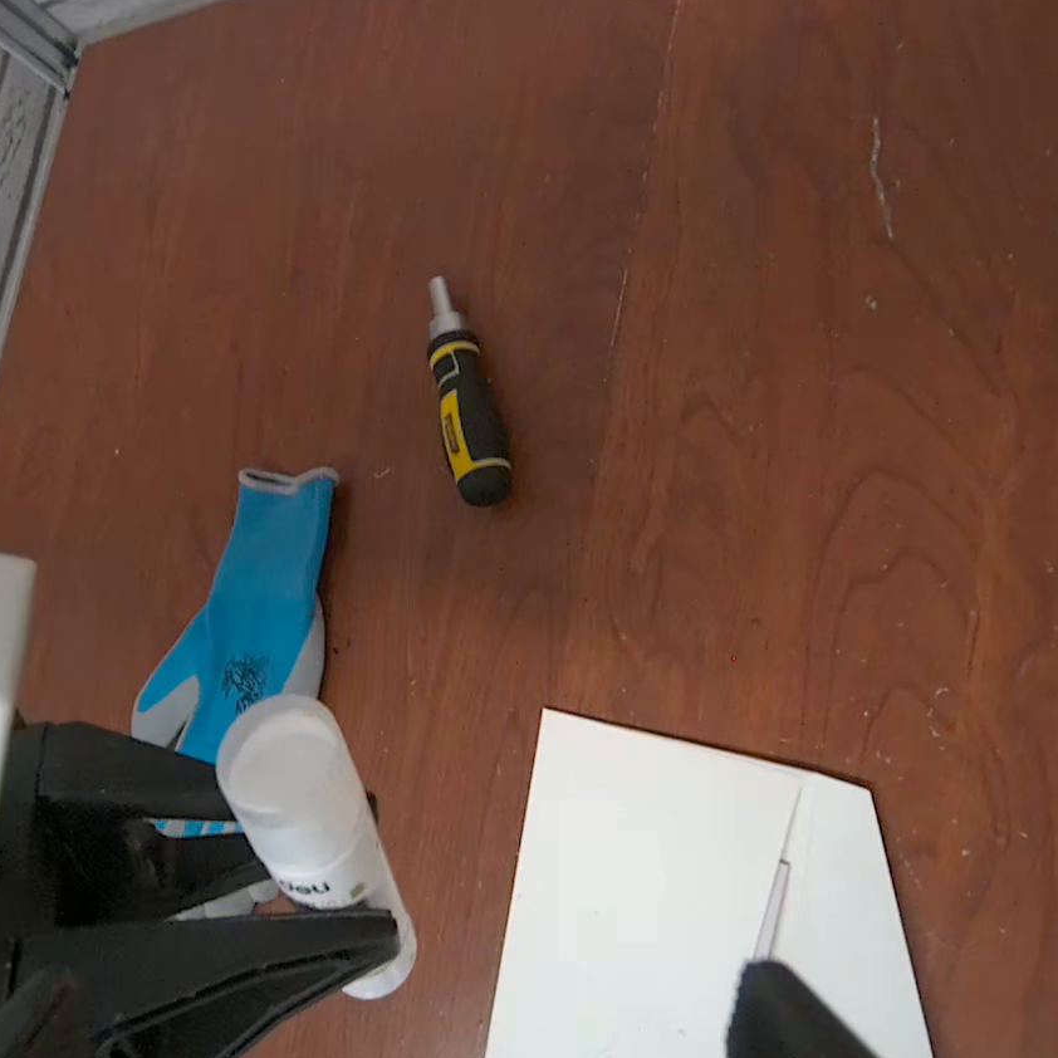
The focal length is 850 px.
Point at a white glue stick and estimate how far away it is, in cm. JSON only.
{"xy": [284, 760], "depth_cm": 16.9}
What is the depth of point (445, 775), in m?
0.392
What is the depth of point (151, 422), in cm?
56.2
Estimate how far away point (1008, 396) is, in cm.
30.2
